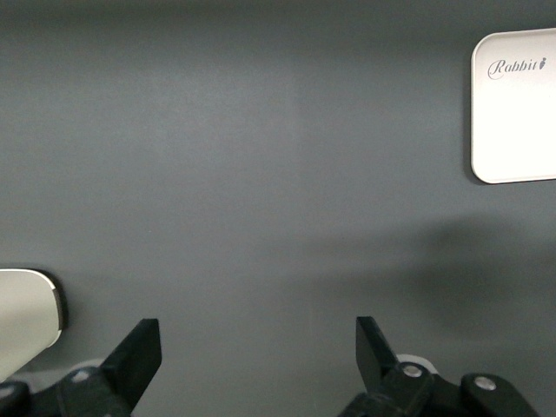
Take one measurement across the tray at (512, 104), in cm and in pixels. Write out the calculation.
Actual span ≈ 22.3 cm
Edge pixels: (513, 31), (513, 182)
Span in pixels = 182 - 31 = 151 px
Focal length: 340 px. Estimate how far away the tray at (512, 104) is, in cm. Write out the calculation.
Depth = focal length × actual span / span in pixels = 340 × 22.3 / 151 = 50.2 cm
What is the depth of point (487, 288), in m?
0.551
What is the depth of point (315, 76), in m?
0.501
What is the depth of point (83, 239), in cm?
53.2
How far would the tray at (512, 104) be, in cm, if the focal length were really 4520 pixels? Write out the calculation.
Depth = focal length × actual span / span in pixels = 4520 × 22.3 / 151 = 667.5 cm
